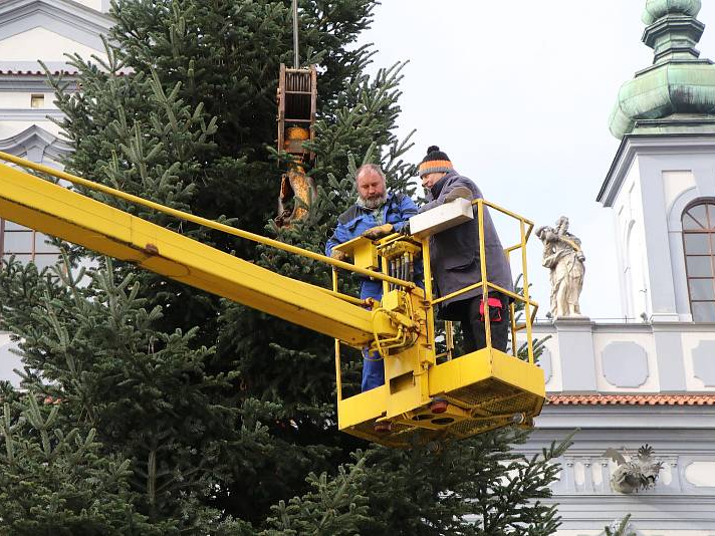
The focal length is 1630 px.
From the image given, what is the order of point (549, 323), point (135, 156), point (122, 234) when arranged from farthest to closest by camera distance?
point (549, 323) → point (135, 156) → point (122, 234)

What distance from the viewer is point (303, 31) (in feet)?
45.1

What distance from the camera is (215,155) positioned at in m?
13.3

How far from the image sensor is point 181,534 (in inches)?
439

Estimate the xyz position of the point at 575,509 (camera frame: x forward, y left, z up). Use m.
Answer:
(24.69, -3.31, -3.66)

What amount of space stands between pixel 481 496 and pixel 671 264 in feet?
54.5

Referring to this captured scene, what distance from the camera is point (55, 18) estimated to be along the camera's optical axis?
2590 centimetres

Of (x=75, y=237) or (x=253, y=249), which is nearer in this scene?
(x=75, y=237)

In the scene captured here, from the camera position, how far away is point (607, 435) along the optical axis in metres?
25.1

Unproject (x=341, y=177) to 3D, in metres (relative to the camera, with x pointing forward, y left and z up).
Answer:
(12.91, 0.12, 0.72)

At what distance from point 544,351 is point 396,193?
44.6 ft

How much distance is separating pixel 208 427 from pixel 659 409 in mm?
14728

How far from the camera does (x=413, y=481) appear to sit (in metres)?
11.5

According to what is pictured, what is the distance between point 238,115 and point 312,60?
0.77 meters

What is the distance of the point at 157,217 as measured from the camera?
12132mm

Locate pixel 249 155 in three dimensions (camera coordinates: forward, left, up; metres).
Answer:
(13.69, 0.91, 0.95)

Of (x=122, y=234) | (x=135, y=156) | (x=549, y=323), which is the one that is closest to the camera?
(x=122, y=234)

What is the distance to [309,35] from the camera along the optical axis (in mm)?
13737

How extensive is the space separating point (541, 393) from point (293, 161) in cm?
333

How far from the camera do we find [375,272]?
10.9 metres

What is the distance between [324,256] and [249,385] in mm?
1996

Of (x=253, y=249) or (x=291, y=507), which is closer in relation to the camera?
(x=291, y=507)

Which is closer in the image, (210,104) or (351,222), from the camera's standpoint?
(351,222)
